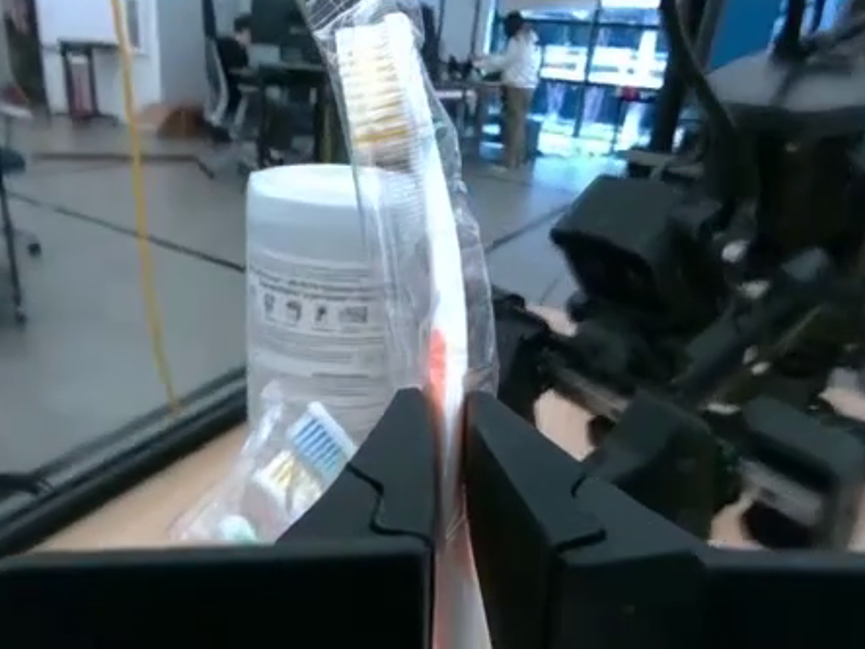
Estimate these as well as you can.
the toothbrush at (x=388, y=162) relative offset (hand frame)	1.0 centimeters to the left / 3.8 centimeters up / 3.5 centimeters forward
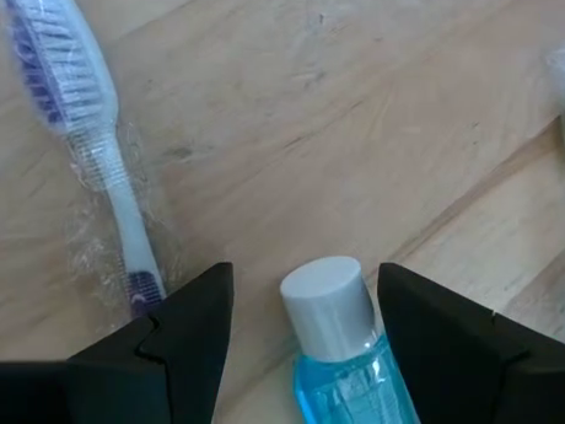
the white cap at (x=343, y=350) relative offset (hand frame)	0.9 centimeters to the right / 1.1 centimeters down / 1.7 centimeters back
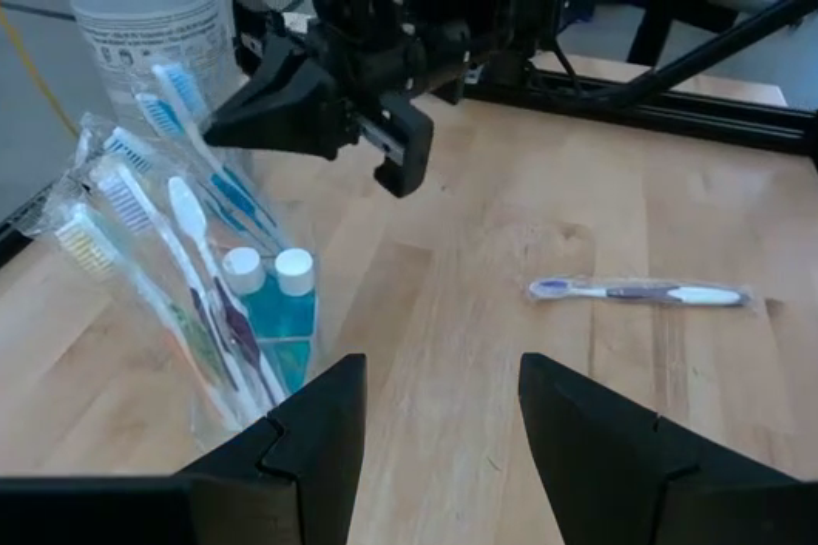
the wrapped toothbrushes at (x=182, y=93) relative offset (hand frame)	13.6 centimeters to the left / 6.0 centimeters up / 21.7 centimeters forward
